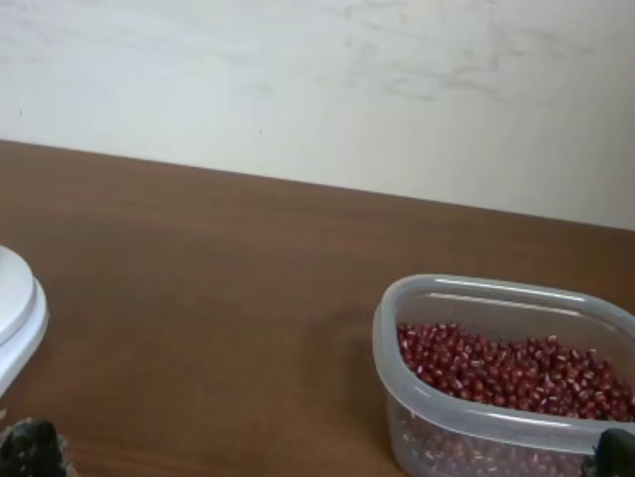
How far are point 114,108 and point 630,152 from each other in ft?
1.839

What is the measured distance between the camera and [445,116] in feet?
1.918

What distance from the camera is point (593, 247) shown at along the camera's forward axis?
1.885 feet

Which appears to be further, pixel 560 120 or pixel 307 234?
pixel 560 120

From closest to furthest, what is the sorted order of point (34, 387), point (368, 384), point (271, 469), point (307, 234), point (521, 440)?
point (521, 440)
point (271, 469)
point (34, 387)
point (368, 384)
point (307, 234)

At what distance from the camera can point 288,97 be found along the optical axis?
587mm

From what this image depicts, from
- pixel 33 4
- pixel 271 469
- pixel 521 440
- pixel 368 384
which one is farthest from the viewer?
pixel 33 4

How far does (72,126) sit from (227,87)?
0.599 feet

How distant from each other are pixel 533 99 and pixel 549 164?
0.250 ft

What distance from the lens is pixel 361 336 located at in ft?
1.302

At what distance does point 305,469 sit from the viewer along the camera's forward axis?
290 millimetres

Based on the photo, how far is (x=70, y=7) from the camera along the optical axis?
1.833ft

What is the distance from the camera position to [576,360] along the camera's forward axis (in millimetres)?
325

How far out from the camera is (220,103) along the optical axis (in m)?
0.594

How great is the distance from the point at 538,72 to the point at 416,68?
0.408 ft

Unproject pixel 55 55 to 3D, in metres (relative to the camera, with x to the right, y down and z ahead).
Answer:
(-0.273, -0.191, 0.583)

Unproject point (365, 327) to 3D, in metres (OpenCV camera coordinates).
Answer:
(0.035, 0.066, 0.406)

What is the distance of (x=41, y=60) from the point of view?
58.6 cm

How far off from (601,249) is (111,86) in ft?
1.800

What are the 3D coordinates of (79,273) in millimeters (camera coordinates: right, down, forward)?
(-180, 27, 421)

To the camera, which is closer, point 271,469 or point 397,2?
point 271,469

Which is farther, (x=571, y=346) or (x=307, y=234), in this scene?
(x=307, y=234)

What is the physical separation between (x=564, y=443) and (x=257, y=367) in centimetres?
18.8
